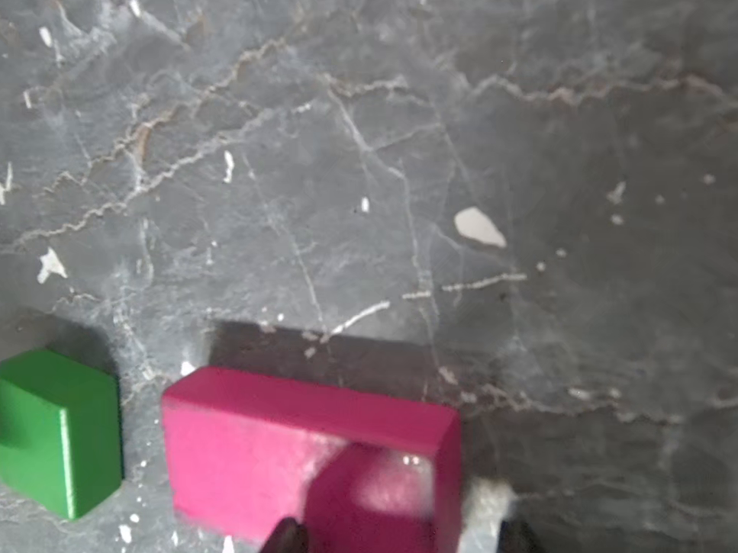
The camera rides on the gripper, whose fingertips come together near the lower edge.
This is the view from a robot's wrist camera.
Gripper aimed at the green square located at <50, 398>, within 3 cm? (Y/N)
N

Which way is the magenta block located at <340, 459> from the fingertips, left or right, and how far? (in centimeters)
Left 1.3 cm

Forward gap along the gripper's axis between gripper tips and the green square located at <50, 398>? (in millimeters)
30 mm

